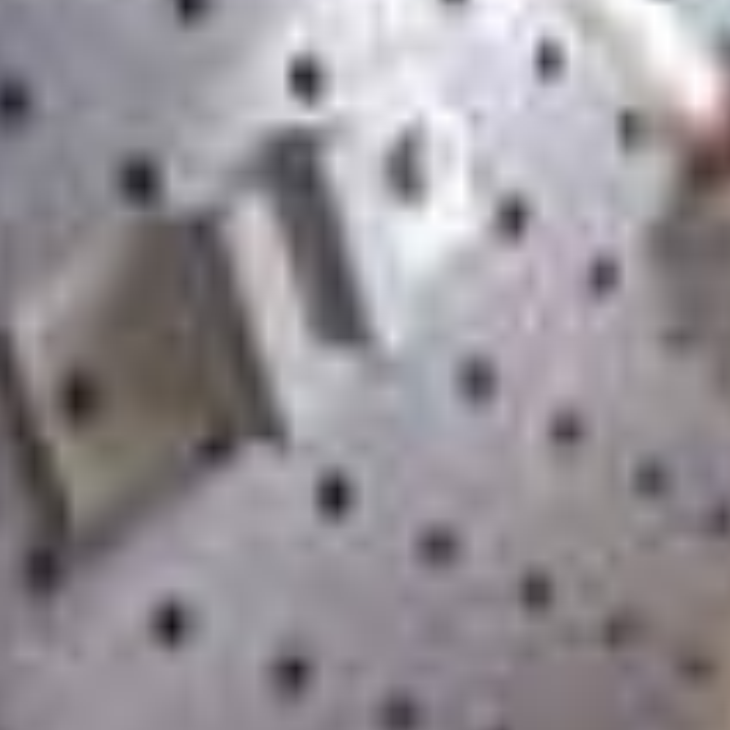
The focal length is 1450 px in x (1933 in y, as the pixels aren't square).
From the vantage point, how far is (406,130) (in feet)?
0.835

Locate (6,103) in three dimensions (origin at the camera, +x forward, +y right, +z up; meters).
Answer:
(0.228, -0.058, 0.031)

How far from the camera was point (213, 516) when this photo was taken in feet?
0.788

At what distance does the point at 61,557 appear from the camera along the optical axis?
8.88 inches

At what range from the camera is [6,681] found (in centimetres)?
22.1

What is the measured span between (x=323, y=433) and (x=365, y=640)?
3.0cm

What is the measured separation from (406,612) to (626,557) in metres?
0.055

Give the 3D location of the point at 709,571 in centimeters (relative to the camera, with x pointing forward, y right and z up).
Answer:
(30.7, 7.4, -3.4)

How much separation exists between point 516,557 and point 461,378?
28mm

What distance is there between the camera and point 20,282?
0.722ft

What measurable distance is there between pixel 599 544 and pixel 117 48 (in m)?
0.125

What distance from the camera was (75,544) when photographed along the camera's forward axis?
226mm

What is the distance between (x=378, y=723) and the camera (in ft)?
0.854

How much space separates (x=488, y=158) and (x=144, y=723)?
10.1 centimetres

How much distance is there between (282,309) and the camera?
214 mm

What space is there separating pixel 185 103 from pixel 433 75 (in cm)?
4.8

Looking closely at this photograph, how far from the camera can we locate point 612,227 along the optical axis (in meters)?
0.288

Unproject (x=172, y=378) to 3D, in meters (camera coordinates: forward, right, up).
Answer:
(0.232, -0.031, -0.002)
